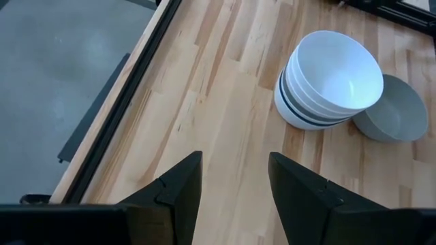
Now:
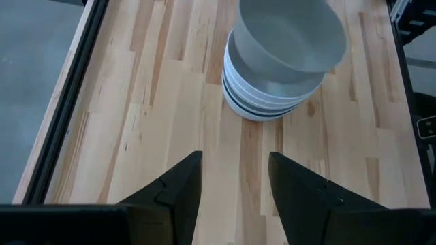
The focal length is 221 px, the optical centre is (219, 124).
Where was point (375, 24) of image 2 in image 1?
[421, 62]
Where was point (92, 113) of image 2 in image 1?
[154, 92]
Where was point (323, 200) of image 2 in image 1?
on the gripper
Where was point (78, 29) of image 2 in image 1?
[154, 17]
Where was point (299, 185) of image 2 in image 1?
on the gripper
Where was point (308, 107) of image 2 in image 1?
[349, 127]
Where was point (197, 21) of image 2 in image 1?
[257, 30]
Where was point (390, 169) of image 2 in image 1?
[423, 202]
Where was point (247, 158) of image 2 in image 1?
hidden
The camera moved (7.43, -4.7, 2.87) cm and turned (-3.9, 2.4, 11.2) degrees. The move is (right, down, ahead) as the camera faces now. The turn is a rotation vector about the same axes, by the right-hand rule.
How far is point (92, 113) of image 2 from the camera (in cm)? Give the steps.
In image 1: (154, 92)
Lens distortion: small
Without the rotation = (154, 92) rotated by (3.9, -2.4, -11.2) degrees = (137, 91)
Shift in x = 137 − 92 = 45 px
Pixels from centre = 137 − 219 = -82 px
Depth = (focal length × move right − pixels from centre × move ahead) ÷ shift = (221 × 7.43 − (-82) × 2.87) ÷ 45 = (1642.03 − (-235.34)) ÷ 45 = 1877.37 ÷ 45 = 41.7 cm
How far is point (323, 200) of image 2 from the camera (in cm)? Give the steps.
In image 1: it moves with the camera, so can't triangulate
Depth ≈ 6.2 cm
